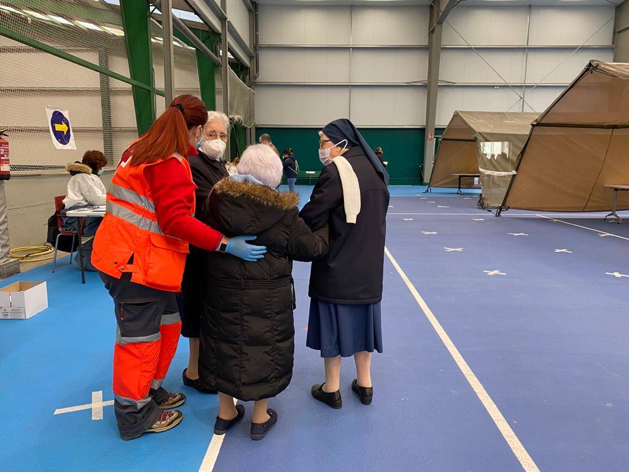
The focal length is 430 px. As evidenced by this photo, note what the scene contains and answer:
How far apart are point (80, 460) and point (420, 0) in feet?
64.3

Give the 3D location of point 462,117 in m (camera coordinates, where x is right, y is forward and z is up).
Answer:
(4.52, 13.30, 3.64)

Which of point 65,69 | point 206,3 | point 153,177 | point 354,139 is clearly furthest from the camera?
point 206,3

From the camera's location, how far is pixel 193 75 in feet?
35.2

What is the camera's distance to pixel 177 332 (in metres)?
2.38

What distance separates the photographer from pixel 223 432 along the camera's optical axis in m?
2.26

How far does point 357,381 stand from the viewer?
262 centimetres

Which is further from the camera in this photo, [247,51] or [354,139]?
[247,51]

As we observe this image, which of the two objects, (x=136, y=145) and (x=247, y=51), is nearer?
(x=136, y=145)

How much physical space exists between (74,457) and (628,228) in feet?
31.4

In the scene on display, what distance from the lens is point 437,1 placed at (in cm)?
1714

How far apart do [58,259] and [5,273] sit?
1045mm

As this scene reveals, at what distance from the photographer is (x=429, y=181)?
1758 centimetres

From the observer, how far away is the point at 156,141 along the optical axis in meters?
1.96

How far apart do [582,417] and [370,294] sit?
1370mm

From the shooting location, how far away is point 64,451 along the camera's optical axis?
2119mm

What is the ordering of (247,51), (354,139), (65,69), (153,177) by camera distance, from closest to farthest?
1. (153,177)
2. (354,139)
3. (65,69)
4. (247,51)

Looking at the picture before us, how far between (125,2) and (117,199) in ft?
23.1

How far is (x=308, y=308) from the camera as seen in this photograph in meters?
4.22

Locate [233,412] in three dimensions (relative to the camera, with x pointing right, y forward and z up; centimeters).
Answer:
(-43, 229, -93)

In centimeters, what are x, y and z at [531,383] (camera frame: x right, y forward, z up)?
(138, 277, -94)

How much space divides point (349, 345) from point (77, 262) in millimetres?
4235

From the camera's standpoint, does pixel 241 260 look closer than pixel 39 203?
Yes
